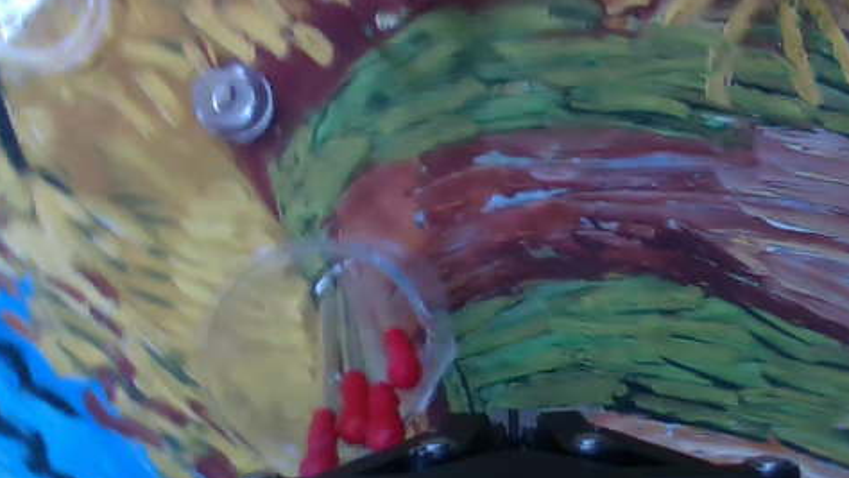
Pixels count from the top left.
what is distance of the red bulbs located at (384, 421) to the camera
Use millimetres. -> About 294 mm from the camera.
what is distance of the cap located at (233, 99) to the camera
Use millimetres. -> About 401 mm from the camera.
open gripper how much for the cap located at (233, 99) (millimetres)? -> It's about 38 mm across.
